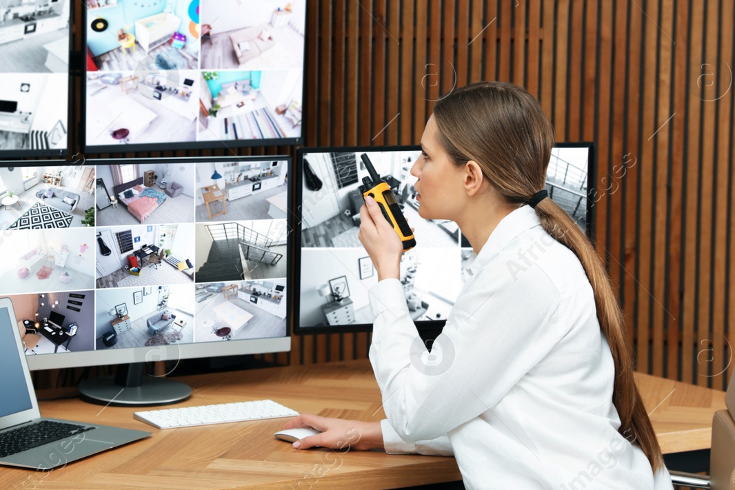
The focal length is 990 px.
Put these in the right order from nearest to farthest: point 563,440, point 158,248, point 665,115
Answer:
point 563,440
point 158,248
point 665,115

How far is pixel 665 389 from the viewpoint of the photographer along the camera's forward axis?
2.64 metres

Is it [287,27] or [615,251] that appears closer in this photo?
[287,27]

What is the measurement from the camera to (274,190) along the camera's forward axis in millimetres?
2492

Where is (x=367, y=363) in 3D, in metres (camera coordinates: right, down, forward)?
(0.00, 0.35, 2.92)

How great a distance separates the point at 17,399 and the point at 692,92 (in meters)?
2.38

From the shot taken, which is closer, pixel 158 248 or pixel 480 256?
pixel 480 256

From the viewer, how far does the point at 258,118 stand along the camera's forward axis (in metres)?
2.77

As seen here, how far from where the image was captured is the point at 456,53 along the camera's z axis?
3.45 meters

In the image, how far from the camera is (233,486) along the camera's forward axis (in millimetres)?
1824

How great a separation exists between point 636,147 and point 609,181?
0.15 meters

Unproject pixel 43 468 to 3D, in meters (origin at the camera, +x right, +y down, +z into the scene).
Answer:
(-0.61, 0.42, 1.84)

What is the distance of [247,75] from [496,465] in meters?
1.38

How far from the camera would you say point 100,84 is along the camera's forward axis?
2525 mm

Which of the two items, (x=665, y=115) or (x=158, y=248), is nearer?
(x=158, y=248)

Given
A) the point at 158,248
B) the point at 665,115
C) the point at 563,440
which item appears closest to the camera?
the point at 563,440

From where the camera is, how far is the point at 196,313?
2.42 m

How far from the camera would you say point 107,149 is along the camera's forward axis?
8.46 ft

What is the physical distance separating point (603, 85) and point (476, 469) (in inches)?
78.1

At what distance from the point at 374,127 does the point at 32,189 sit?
1523 millimetres

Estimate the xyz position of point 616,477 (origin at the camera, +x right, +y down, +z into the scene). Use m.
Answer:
(0.43, 0.41, 1.78)

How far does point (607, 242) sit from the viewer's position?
3475 mm

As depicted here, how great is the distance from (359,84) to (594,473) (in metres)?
2.03
